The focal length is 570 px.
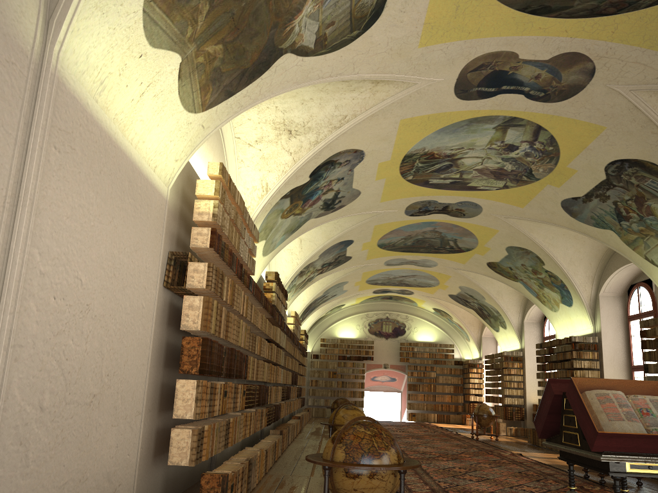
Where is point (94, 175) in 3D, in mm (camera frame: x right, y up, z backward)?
(-2150, 754, -5215)

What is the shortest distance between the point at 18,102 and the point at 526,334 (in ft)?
85.3

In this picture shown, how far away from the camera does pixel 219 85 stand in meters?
7.26

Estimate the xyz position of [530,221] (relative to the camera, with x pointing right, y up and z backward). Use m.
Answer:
(6.30, 1.13, -17.81)

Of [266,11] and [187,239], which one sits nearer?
[266,11]

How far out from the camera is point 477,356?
35.3m

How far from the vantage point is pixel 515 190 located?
1584cm

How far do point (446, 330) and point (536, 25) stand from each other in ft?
96.5

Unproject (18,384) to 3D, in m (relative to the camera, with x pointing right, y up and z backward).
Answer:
(-2.24, -0.92, -4.12)

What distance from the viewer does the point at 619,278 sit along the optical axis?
737 inches

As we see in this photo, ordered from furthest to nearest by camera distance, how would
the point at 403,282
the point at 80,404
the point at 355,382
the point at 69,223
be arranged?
1. the point at 355,382
2. the point at 403,282
3. the point at 80,404
4. the point at 69,223

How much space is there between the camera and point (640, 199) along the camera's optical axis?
13.4 m

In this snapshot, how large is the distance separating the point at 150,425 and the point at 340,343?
2970 cm

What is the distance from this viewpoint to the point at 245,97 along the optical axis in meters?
8.01

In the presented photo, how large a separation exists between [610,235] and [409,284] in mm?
15814

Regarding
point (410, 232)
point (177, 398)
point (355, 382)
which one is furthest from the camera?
point (355, 382)

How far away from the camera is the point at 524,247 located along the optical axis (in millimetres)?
19732

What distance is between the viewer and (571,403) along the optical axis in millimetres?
6287

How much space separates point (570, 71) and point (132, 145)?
7.93 m

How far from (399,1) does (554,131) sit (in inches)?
234

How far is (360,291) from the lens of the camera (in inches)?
1285

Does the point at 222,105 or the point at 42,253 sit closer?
the point at 42,253

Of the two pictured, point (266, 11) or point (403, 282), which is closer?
point (266, 11)
